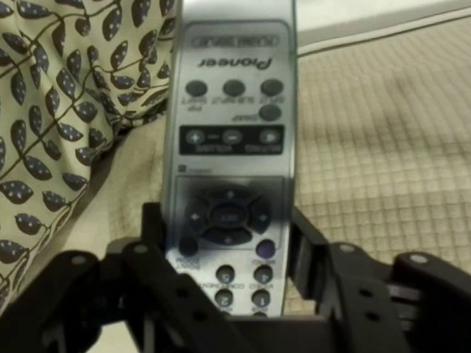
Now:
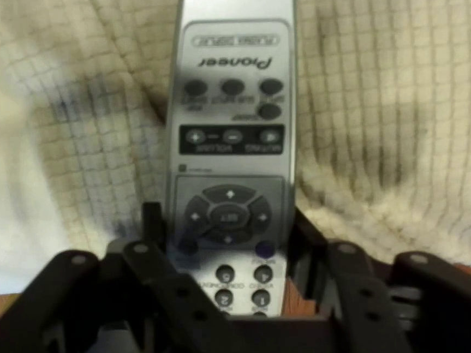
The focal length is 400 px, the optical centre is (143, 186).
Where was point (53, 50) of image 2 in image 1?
hidden
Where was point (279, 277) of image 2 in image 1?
moved
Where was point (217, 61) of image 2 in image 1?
moved
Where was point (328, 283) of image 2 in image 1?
on the gripper
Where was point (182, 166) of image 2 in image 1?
moved
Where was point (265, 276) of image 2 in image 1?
moved
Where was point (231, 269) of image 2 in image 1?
moved
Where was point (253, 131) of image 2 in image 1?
moved
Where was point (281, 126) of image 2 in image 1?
moved
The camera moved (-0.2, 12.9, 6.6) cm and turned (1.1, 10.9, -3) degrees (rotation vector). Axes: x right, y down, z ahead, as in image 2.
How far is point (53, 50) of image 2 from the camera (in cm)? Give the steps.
Match in image 1: hidden, so can't triangulate
Depth by eye ≈ 15.0 cm
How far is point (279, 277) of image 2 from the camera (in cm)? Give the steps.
Match in image 1: it moved, so can't triangulate
Depth by eye ≈ 14.8 cm
